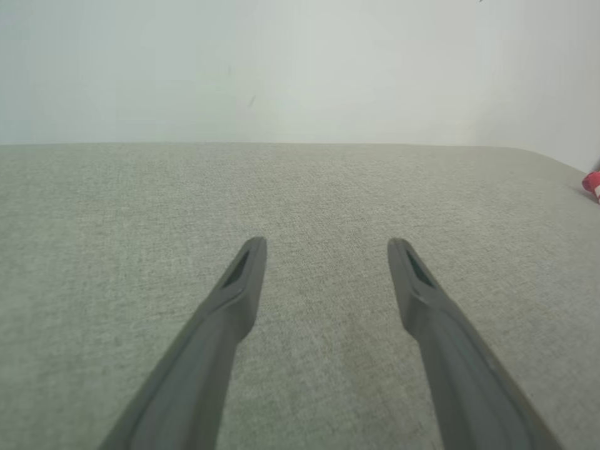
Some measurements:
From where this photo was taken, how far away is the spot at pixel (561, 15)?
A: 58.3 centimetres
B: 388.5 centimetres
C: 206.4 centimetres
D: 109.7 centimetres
A
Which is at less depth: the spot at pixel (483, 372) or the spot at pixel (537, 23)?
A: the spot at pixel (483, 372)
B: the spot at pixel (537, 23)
A
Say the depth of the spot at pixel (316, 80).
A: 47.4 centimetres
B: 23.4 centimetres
A
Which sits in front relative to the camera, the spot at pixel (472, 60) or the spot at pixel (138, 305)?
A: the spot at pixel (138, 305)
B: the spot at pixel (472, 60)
A
